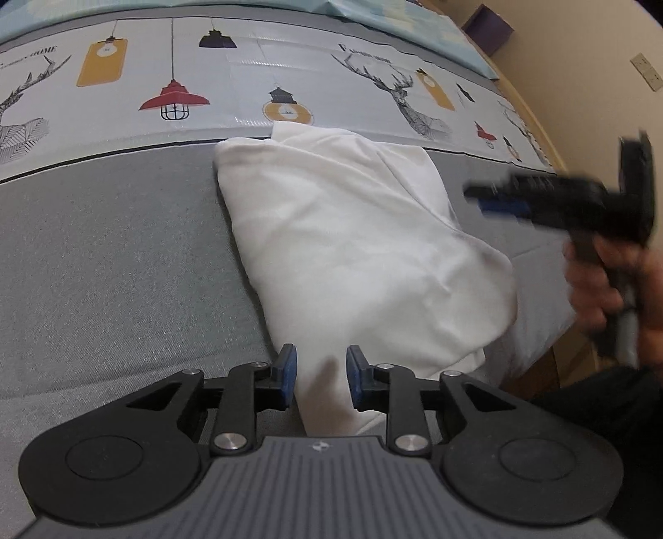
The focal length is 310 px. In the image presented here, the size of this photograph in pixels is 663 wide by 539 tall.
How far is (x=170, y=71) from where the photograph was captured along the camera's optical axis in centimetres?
28.0

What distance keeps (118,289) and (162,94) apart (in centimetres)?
22.5

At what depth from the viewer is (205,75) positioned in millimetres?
300

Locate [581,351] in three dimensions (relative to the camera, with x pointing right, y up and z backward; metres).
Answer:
(1.067, -0.298, -0.921)

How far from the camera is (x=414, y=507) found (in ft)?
0.138

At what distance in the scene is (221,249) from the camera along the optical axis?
240 millimetres

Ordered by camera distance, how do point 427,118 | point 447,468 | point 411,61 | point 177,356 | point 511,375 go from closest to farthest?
point 447,468
point 177,356
point 511,375
point 427,118
point 411,61

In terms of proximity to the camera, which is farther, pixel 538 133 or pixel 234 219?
pixel 538 133

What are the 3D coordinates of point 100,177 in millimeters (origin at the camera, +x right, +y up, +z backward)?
(-196, 90, -211)

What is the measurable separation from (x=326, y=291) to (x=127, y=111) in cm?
27.9

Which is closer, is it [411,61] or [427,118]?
[427,118]

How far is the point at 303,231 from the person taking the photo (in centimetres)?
21.5

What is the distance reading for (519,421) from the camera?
0.198 feet

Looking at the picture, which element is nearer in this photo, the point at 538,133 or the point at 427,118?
the point at 427,118

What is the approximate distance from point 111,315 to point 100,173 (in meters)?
0.130

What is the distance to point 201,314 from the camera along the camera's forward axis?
8.54 inches

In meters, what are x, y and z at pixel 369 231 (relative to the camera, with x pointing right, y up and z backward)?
(0.034, 0.036, -0.227)

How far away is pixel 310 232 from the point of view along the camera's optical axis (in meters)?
0.215

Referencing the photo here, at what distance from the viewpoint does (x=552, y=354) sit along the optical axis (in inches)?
40.31

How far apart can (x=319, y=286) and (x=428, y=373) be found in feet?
0.320

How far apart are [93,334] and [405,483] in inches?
8.69

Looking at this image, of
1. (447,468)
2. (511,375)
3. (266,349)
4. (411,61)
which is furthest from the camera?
(411,61)

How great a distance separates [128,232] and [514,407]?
26.2cm
